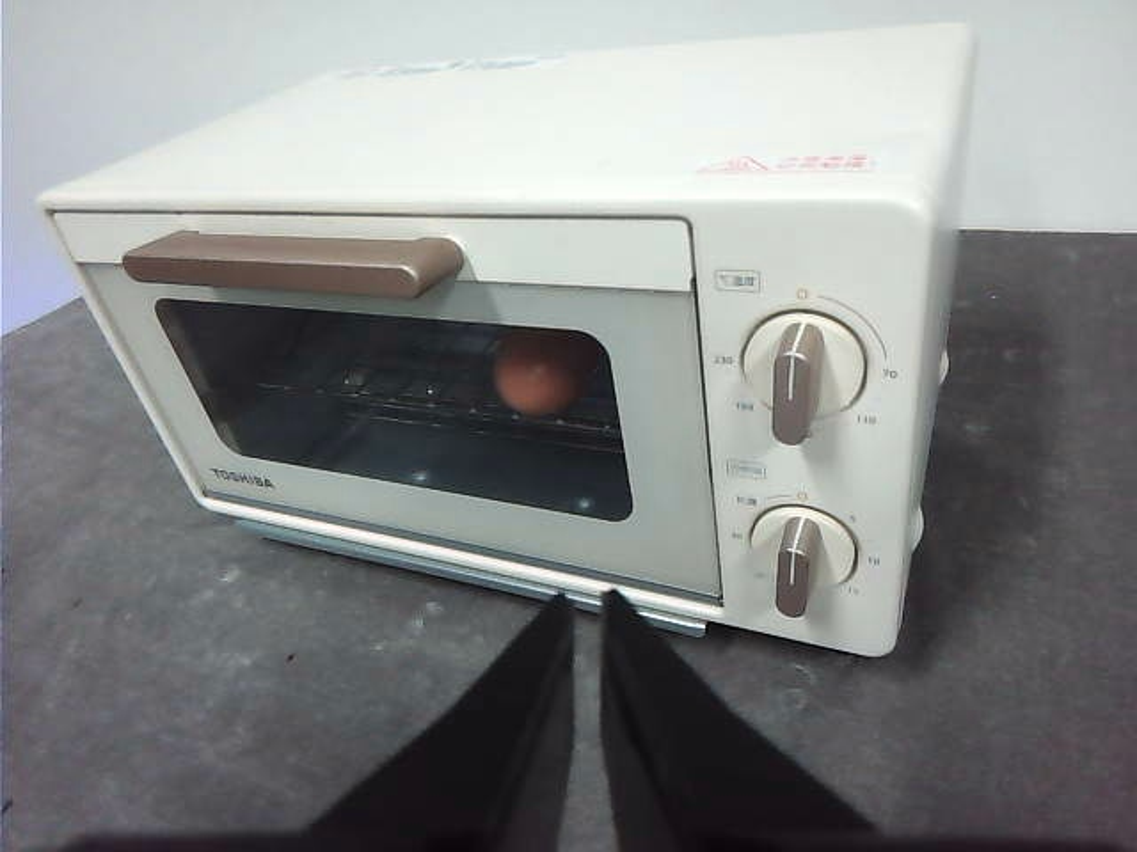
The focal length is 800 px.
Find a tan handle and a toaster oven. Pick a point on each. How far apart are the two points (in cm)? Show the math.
Tan handle: pixel (286, 265), depth ≈ 26.8 cm
Toaster oven: pixel (535, 160), depth ≈ 27.5 cm
Gap in the image plane ≈ 9.1 cm
Depth gap = 27.5 - 26.8 = 0.7 cm
Total distance = sqrt(gap in the image plane^2 + depth gap^2) = sqrt(9.1^2 + 0.7^2) = 9.1 cm
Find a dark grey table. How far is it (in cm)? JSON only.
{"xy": [162, 712], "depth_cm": 36.4}
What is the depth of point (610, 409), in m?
0.293
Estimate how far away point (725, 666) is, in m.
0.340
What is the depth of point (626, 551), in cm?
33.0
